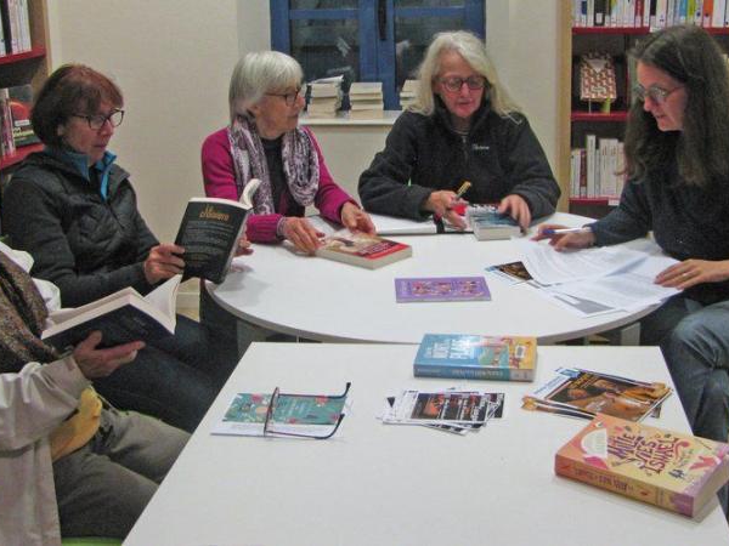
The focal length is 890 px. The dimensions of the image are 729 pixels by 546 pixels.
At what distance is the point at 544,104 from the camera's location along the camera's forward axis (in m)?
4.04

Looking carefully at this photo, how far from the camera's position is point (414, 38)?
14.8 ft

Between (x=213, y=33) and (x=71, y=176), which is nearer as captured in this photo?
(x=71, y=176)

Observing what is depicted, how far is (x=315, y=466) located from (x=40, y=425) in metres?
0.48

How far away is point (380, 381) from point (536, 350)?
0.30 metres

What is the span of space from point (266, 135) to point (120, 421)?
1.30 metres

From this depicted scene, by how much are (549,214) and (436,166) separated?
0.43 meters

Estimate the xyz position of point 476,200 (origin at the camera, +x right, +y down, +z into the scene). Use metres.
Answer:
(0.39, -0.25, 3.07)

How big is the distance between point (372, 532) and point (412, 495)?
11 centimetres

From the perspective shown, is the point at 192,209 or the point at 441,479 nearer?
the point at 441,479

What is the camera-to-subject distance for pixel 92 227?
7.53 feet

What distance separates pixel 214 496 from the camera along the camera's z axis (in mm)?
1251

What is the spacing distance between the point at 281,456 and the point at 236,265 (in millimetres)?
1099

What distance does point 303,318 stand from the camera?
6.50 feet

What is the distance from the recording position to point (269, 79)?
2.73 meters

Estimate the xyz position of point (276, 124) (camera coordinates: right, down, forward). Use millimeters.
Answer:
(-278, -470, 2809)

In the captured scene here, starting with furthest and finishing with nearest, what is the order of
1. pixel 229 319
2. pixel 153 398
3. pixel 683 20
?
pixel 683 20 → pixel 229 319 → pixel 153 398

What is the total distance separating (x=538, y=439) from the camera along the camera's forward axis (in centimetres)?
138

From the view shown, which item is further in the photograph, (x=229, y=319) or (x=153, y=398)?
(x=229, y=319)

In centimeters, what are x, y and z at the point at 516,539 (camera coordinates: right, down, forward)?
(19, 34, 113)

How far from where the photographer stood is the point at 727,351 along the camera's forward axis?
2.01 m

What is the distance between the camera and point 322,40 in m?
4.54

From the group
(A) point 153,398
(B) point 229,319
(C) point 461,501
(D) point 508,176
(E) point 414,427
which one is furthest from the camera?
(D) point 508,176
